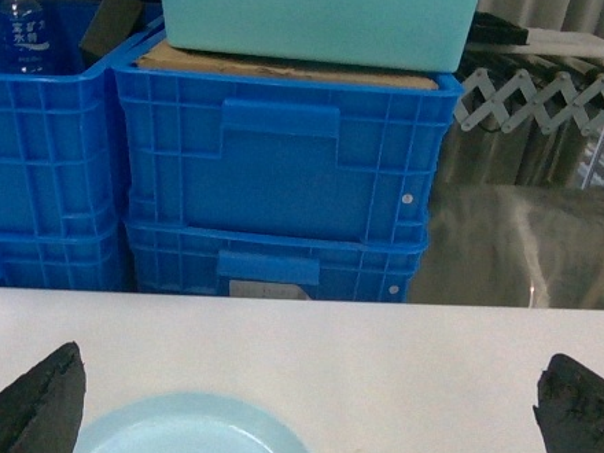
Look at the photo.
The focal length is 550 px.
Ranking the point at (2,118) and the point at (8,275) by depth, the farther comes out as the point at (8,275).
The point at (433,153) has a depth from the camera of 521 mm.
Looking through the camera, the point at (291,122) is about 484 mm away.
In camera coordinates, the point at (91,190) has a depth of 494 mm.
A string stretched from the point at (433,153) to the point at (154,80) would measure 261 mm.
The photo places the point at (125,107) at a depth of 492 mm.
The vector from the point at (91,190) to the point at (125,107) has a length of 82 mm.
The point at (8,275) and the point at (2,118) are 164 mm apart.
